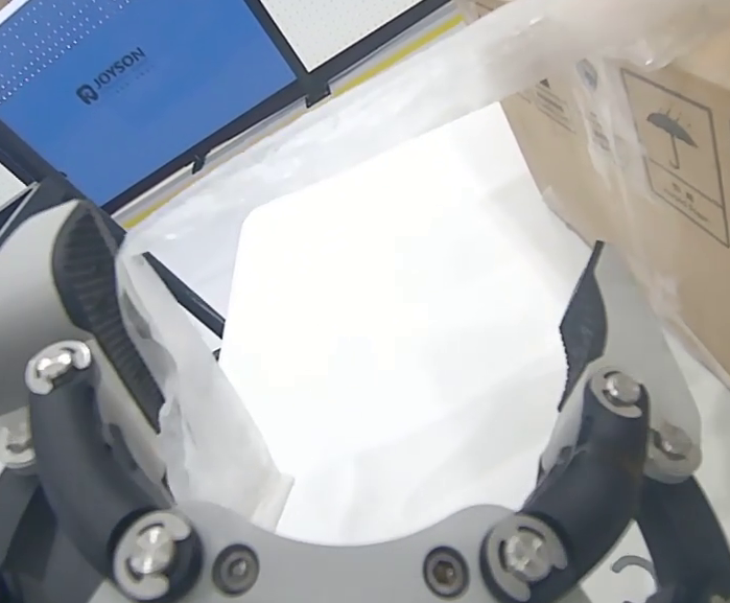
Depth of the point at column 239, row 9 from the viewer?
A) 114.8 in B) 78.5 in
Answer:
B
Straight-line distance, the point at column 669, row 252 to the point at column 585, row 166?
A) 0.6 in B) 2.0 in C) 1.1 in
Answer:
B
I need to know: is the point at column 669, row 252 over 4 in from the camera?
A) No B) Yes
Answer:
B
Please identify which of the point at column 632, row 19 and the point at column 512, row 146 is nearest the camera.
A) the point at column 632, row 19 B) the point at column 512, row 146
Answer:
A
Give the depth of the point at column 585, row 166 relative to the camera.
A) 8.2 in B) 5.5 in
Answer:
A
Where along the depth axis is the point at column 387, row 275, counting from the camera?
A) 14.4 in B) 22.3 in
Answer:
A
